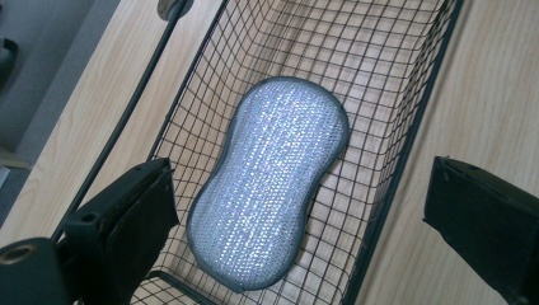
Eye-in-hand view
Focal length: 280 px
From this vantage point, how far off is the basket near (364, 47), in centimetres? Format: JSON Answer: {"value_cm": 23.9}
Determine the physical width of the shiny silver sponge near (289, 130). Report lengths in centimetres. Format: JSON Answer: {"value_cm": 8.1}
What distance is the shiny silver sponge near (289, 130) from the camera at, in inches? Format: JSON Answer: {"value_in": 8.8}
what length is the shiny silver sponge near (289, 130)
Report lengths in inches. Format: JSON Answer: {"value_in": 6.8}
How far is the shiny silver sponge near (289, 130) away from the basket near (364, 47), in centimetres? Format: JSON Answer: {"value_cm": 10.0}
